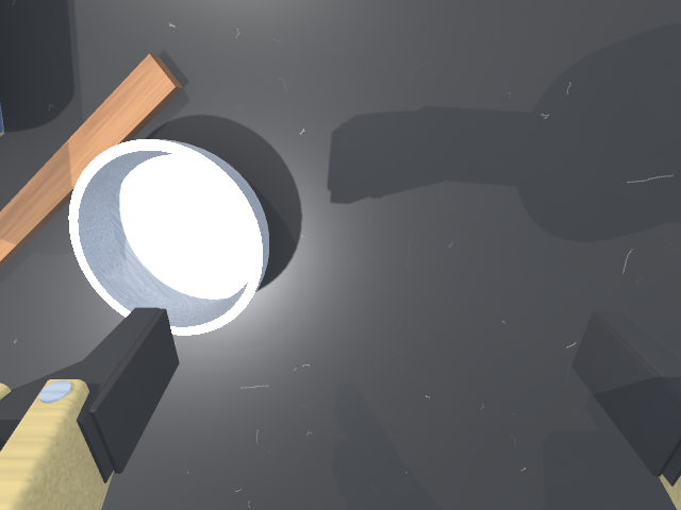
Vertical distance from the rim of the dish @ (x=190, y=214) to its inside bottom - 1.6 cm
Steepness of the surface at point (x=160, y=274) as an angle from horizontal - 0 degrees
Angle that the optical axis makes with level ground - 70 degrees
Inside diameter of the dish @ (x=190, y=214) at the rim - 7.1 cm
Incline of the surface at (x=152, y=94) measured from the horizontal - 0 degrees
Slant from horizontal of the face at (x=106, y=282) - 87 degrees
